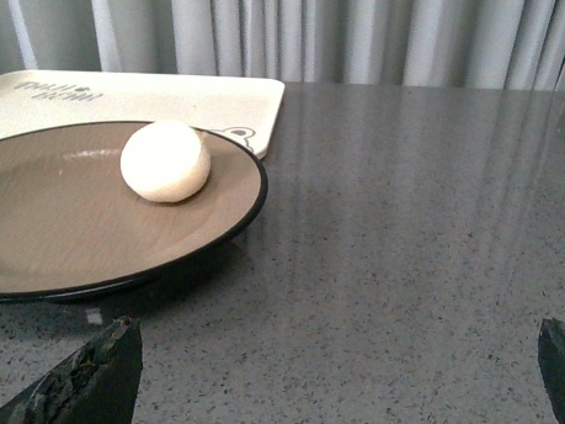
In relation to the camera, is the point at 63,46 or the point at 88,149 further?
the point at 63,46

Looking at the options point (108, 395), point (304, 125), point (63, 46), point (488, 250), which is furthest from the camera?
point (63, 46)

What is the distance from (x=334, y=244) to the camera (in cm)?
34.0

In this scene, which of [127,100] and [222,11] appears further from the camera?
[222,11]

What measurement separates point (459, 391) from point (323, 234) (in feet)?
0.49

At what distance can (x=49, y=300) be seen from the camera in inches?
8.39

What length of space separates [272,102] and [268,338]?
16.06 inches

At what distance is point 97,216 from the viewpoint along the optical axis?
0.33 meters

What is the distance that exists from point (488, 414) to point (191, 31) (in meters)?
0.63

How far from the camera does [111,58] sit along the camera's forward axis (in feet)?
2.35

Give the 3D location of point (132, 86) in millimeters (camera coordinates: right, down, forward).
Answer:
(-205, -171, 675)

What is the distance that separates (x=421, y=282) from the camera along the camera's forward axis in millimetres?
302

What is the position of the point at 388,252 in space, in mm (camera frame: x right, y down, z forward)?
(72, 27, 333)

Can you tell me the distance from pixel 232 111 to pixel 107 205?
27.9cm

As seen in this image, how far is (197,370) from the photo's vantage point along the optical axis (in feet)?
0.78

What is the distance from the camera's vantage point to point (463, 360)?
24.6 centimetres

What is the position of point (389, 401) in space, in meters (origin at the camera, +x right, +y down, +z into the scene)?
(0.050, 0.087, 0.223)

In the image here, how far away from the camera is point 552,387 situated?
3.71 inches

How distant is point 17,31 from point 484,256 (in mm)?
713

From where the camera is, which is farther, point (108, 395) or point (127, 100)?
point (127, 100)

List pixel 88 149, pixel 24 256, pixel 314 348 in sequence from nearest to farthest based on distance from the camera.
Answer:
1. pixel 314 348
2. pixel 24 256
3. pixel 88 149

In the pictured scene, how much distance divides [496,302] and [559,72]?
1.799 feet

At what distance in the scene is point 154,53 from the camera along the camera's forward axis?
0.74 m
